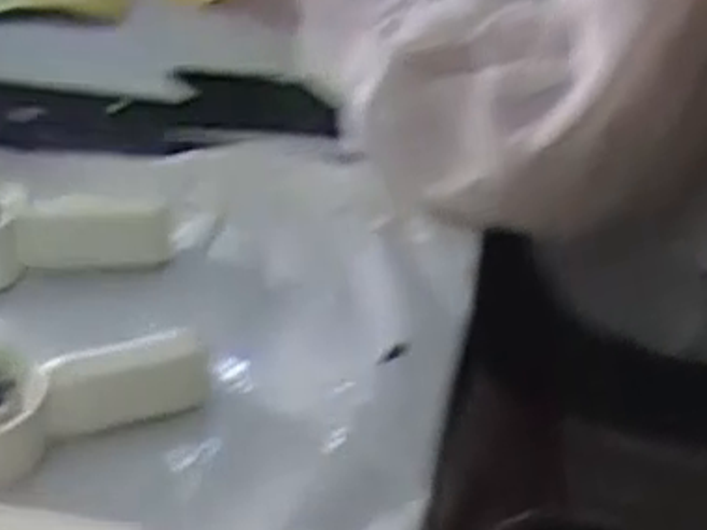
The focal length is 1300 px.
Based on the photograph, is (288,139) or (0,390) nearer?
(0,390)

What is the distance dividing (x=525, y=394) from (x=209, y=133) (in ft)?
0.879

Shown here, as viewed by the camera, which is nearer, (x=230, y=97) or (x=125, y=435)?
(x=125, y=435)

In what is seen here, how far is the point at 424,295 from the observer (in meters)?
0.553

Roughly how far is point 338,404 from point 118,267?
0.120m

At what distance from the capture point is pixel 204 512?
467 millimetres

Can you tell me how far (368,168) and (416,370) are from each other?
13.0 cm

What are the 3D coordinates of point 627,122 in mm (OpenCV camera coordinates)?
(114, -60, 558)

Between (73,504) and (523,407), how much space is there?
408 mm

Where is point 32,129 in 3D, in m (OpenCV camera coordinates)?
(-0.161, -0.068, 0.643)

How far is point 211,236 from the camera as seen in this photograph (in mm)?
587

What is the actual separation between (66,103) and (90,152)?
0.062 metres

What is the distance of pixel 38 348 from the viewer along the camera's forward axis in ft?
1.820

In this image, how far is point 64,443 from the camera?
48.1 centimetres

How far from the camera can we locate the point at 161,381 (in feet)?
1.619

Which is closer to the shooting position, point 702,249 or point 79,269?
point 79,269

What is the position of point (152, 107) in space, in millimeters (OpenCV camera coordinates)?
(-107, -84, 682)

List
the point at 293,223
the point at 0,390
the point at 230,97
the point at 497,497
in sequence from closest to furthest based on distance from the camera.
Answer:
the point at 0,390, the point at 293,223, the point at 230,97, the point at 497,497

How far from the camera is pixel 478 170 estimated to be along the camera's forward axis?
57.8cm

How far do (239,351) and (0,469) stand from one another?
0.117m

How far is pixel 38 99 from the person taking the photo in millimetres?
672

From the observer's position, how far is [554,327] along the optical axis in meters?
0.743

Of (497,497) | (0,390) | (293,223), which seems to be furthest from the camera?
(497,497)
